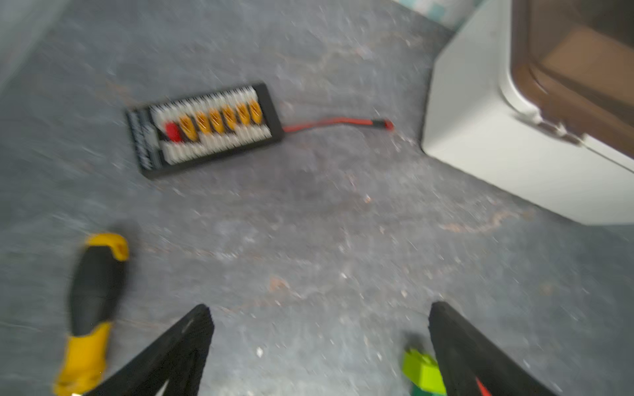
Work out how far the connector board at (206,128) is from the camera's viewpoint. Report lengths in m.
It's roughly 0.232 m from the lens.

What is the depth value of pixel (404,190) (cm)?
29.4 cm or so.

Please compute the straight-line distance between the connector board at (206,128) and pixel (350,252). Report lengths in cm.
Best guess: 20.2 cm.

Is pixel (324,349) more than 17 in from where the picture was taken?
No

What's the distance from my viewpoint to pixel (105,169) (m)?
Maybe 0.215 m.

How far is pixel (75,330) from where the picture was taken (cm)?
17.0 cm, roughly.

